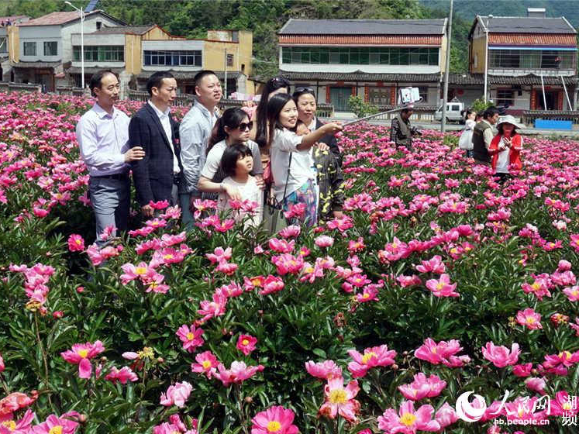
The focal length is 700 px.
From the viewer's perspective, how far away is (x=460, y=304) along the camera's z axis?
10.4 ft

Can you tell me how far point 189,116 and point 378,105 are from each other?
4275 cm

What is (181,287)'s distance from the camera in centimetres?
319

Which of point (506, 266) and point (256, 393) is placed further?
point (506, 266)

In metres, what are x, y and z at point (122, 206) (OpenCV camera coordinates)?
(-1.12, -0.07, 4.70)

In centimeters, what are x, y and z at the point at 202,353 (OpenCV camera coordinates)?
(-34, 53, 275)

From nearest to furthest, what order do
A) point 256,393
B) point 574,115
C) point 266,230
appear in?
point 256,393 < point 266,230 < point 574,115

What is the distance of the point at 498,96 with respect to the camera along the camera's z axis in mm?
48054

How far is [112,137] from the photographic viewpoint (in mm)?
4653

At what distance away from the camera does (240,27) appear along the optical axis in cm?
6916

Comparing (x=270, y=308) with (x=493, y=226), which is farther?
(x=493, y=226)

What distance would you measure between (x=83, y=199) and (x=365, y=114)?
29816 millimetres

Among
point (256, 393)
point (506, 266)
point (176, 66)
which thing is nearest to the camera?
point (256, 393)

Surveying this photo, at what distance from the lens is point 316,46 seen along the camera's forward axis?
159 ft

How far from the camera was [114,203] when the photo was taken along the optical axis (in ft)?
15.1

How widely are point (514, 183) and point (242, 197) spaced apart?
294cm

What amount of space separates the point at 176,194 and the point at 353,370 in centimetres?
298

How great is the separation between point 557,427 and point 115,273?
2.01 meters

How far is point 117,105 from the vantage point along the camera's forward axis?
17.2 meters

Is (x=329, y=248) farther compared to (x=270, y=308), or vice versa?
(x=329, y=248)

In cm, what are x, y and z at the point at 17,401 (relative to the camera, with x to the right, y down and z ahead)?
(-79, 54, 203)

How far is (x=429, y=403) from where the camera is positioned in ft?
7.37

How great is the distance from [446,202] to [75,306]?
8.53ft
